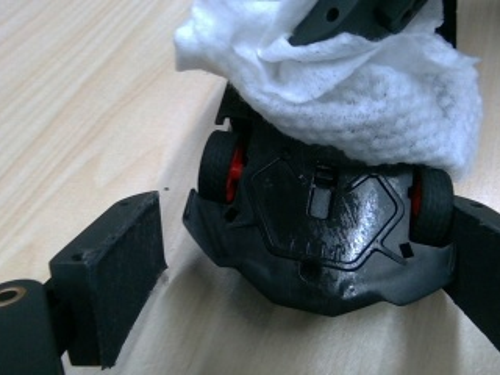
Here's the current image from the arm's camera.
- For the shortest reach from an image edge to the wheel at [430, 191], should the arm enter from the right or left edge?
A: left B: right
- B
- In a 1x2 grid whose cells are indexed by increasing x, which cell contains the wheel at [430, 191], column 0 or column 1?
A: column 1 B: column 0
- A
